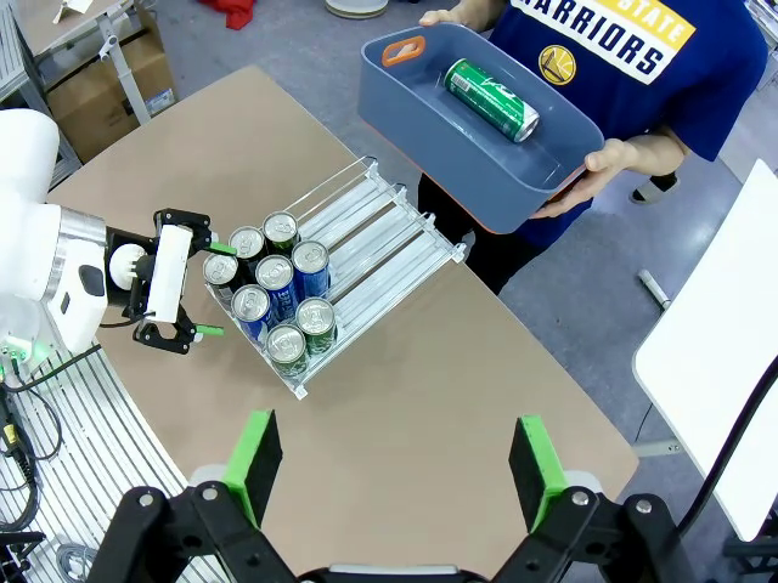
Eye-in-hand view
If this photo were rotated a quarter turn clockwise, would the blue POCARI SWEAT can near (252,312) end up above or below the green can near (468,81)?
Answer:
above
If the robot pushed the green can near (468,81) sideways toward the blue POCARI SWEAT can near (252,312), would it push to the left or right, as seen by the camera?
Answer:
left
